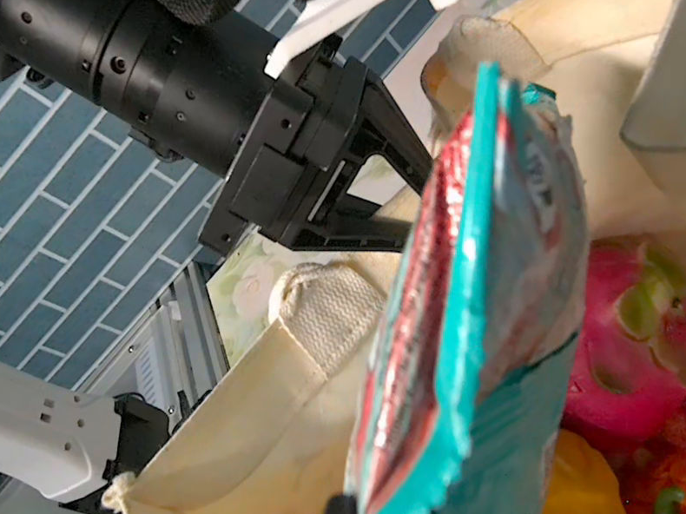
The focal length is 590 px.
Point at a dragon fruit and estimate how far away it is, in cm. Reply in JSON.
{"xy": [638, 362], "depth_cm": 25.3}
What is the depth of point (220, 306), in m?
0.716
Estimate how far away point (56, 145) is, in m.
0.657
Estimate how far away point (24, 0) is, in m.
0.181
